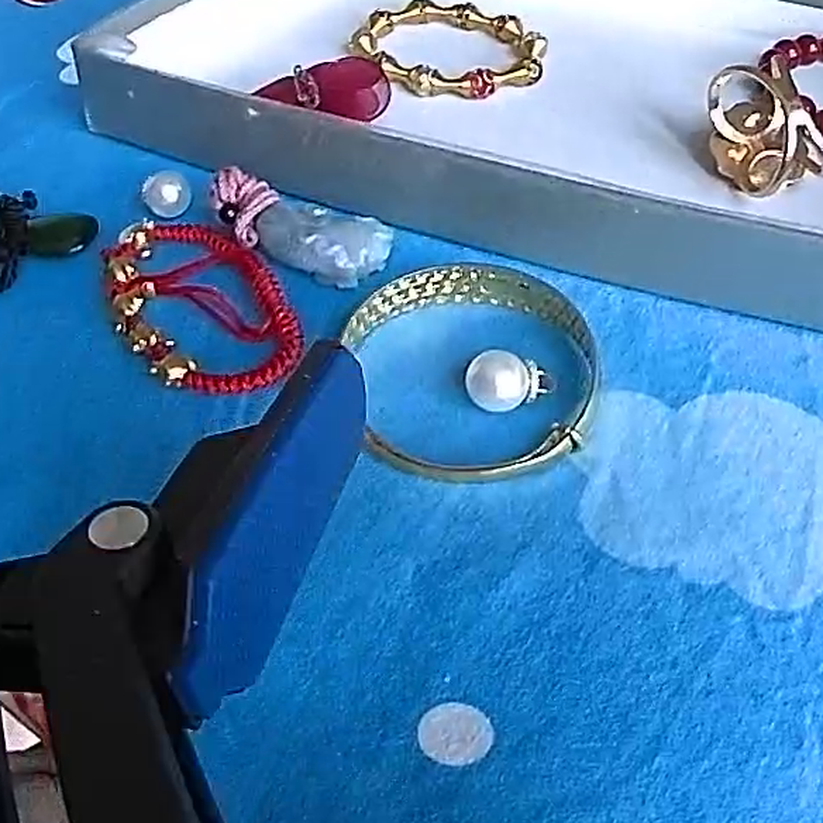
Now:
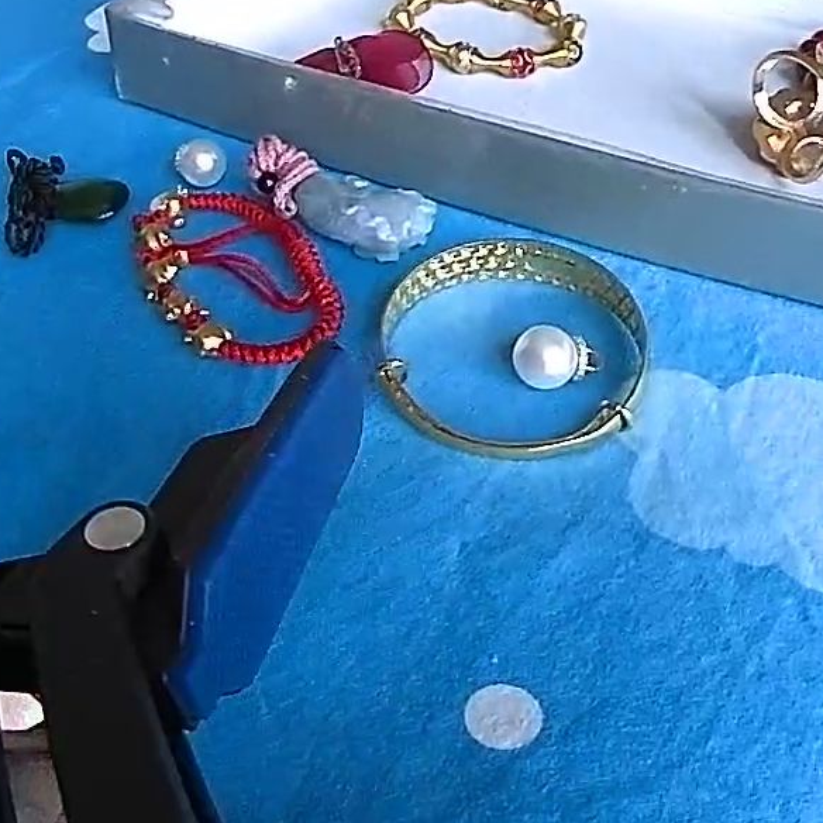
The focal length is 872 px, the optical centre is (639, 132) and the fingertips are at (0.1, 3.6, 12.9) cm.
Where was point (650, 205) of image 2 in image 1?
[606, 224]
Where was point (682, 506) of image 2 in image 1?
[632, 527]
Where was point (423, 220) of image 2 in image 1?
[380, 247]
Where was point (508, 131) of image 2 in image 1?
[461, 157]
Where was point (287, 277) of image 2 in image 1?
[249, 307]
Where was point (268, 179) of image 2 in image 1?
[230, 210]
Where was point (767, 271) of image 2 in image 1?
[722, 288]
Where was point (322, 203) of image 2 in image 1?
[282, 232]
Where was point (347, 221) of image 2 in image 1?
[306, 250]
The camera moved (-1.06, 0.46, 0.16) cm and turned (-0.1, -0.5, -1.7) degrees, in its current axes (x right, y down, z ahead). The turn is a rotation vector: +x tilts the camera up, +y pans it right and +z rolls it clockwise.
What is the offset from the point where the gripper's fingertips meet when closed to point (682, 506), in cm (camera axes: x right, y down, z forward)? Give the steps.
In image 1: (632, 527)
Lens distortion: too large to triangulate
Depth by eye ≈ 15.9 cm
Right of the camera ≈ 0.9 cm
Down from the camera ≈ 7.3 cm
From the fingertips = (right, down, depth) − fingertips = (0.9, 7.3, 15.9) − (0.1, 3.6, 12.9) = (0.8, 3.7, 3.0) cm
If I closed now, would that point be between the fingertips? no
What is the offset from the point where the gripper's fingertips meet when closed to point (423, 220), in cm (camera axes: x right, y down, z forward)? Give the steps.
In image 1: (380, 247)
Lens distortion: too large to triangulate
Depth by eye ≈ 21.0 cm
Right of the camera = (x − centre x) × depth / focal length = (423 − 639) × 21.0 / 872 = -5.2 cm
Down from the camera = (y − centre y) × depth / focal length = (220 − 132) × 21.0 / 872 = 2.1 cm
From the fingertips = (right, down, depth) − fingertips = (-5.2, 2.1, 21.0) − (0.1, 3.6, 12.9) = (-5.3, -1.5, 8.1) cm
If I closed now, would that point be between the fingertips? no
